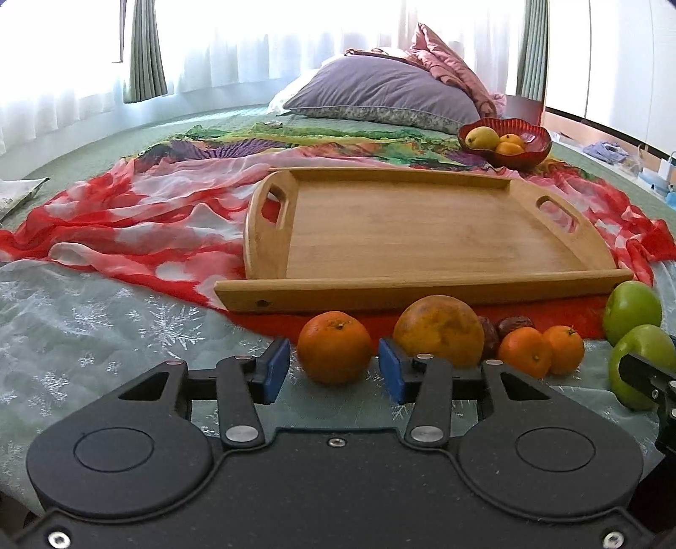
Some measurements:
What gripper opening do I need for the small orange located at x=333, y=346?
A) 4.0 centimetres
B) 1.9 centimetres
A
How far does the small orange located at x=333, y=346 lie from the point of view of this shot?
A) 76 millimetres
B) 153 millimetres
B
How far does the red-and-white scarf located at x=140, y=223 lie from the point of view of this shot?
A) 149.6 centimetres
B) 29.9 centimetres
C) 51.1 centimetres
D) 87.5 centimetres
B
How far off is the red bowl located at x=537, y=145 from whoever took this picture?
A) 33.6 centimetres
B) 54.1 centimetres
B
